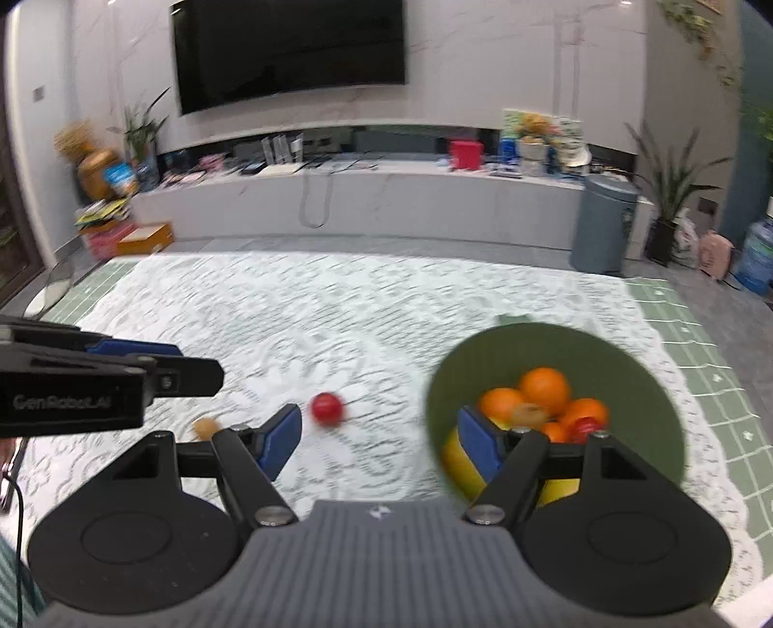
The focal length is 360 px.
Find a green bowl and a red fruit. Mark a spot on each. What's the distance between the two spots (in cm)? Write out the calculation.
Green bowl: pixel (492, 358), depth ≈ 28.6 cm
Red fruit: pixel (326, 406), depth ≈ 30.1 cm
Offset across the image ≈ 14.3 cm
Depth offset = 30.1 - 28.6 = 1.5 cm
Distance = √(offset across the image² + depth offset²) = √(14.3² + 1.5²) = 14.4 cm
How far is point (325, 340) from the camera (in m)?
0.408
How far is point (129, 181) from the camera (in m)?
1.660
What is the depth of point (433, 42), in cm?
125.4
